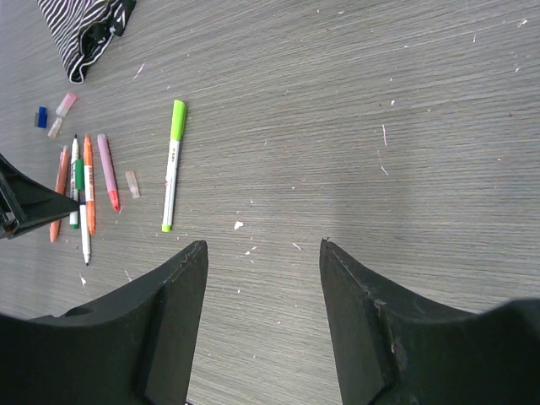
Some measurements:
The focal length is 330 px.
To centre the striped cloth at (83, 25) in a zoomed-in view, which direction should the view window pan, right or left?
left
Which way must the camera pan, right or left, for the striped cloth at (83, 25) to arrive at the middle of the frame?
left
